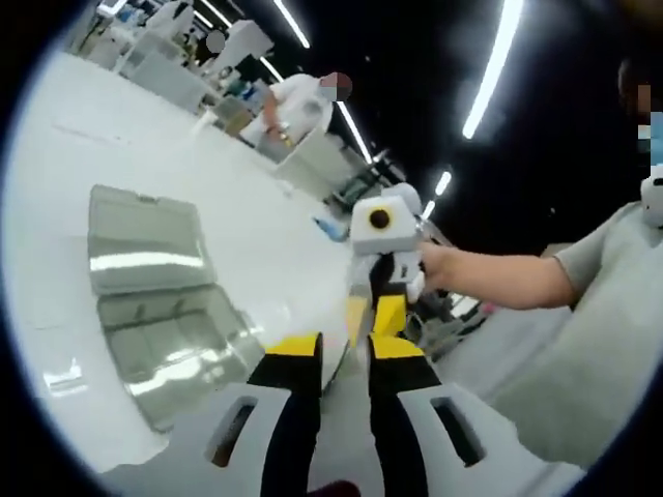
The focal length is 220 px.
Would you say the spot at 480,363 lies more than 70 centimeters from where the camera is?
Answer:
Yes
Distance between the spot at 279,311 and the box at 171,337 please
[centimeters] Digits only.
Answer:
21.5
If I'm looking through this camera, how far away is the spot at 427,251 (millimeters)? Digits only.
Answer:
271
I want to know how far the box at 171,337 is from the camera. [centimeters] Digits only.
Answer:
16.8
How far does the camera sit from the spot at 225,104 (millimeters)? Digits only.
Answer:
2046
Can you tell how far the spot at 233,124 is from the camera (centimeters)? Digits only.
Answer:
237.2
